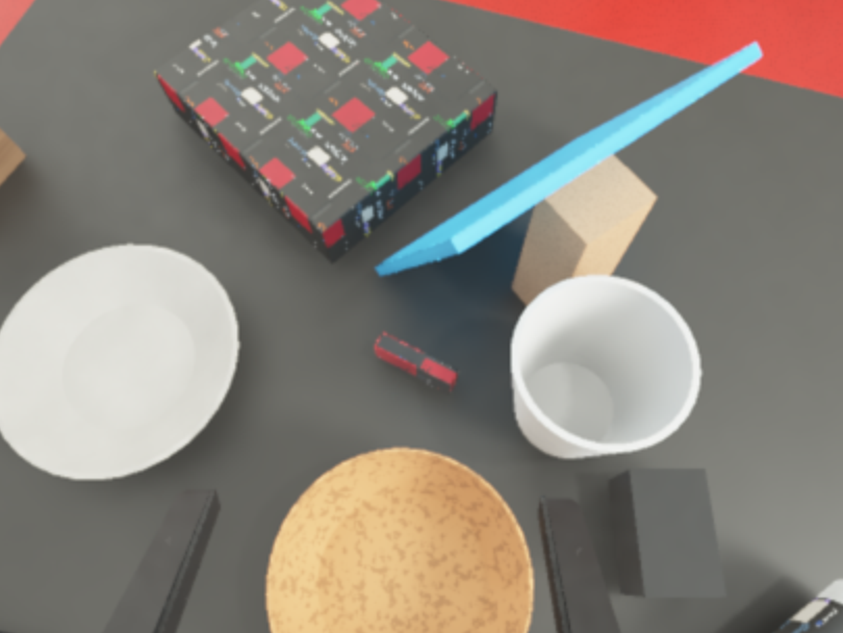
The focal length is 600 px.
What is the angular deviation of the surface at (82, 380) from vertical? about 90°
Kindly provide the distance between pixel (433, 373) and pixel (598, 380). about 4in
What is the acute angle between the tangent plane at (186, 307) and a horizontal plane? about 30°
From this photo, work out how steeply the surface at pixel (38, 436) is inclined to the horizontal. about 35°
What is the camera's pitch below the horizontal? about 66°
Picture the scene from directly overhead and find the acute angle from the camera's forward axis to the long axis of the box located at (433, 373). about 60°
